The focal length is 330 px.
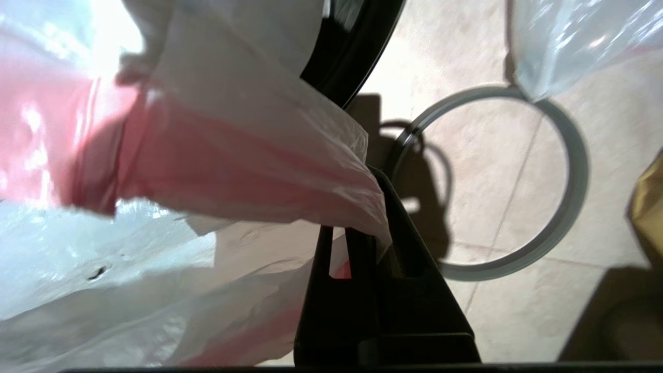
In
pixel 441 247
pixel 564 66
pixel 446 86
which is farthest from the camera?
pixel 441 247

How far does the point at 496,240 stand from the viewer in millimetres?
456

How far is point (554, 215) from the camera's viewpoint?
1.451ft

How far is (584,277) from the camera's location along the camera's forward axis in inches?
18.75

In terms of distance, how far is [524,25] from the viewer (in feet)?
1.098

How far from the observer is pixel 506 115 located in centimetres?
39.9

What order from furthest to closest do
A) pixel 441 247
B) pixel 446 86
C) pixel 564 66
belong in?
1. pixel 441 247
2. pixel 446 86
3. pixel 564 66

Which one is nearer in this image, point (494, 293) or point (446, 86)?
point (446, 86)

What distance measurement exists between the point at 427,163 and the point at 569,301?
1.032 feet

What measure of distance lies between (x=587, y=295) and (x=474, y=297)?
0.552 feet

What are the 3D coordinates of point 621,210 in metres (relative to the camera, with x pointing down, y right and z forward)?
(0.029, 0.387, 0.441)

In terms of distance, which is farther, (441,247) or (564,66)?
(441,247)

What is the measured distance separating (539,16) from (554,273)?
34.7 centimetres

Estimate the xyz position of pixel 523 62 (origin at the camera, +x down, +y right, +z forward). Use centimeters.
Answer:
(-13.1, 20.0, 34.6)

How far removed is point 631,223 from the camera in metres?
0.448

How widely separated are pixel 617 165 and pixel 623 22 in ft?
0.663

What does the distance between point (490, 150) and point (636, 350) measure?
0.350 m

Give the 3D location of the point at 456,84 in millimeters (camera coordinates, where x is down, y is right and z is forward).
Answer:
(-120, 144, 386)

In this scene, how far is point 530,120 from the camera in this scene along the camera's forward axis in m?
0.402

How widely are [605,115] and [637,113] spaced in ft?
0.125

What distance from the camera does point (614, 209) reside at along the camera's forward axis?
0.442m

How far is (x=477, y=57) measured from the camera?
376 millimetres

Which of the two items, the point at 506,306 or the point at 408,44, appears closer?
the point at 408,44
